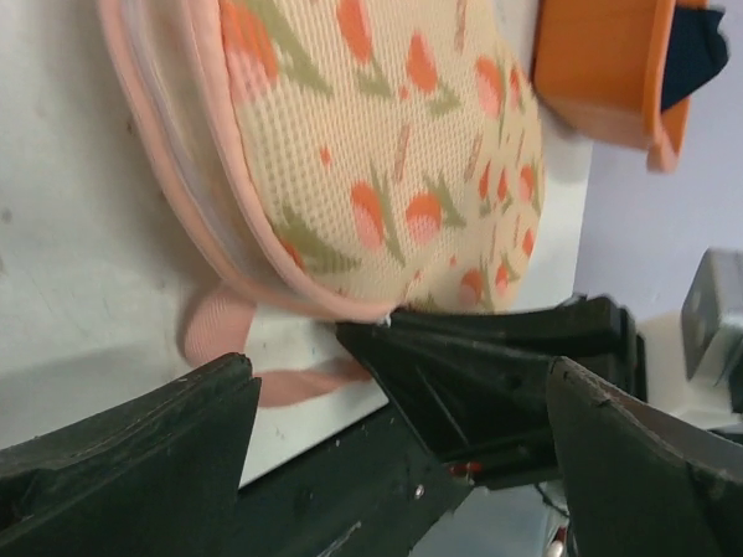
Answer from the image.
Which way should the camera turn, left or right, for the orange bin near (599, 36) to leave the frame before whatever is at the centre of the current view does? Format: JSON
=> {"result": "left"}
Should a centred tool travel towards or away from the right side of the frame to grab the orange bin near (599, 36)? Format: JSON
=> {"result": "towards"}
